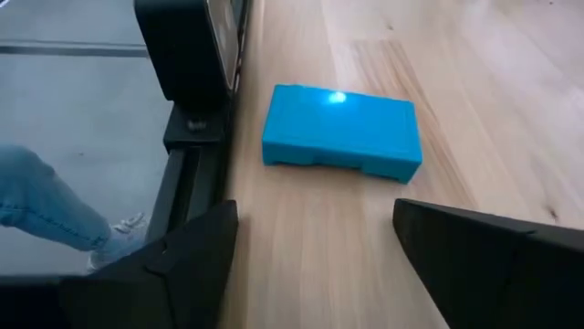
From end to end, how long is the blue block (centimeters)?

6 cm

